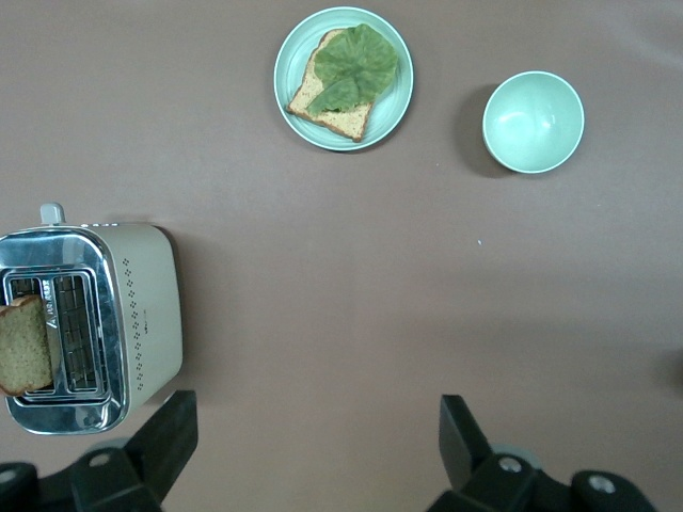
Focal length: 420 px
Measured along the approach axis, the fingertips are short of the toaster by 31.6 centimeters.
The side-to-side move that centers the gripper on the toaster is 28.9 centimeters to the left.
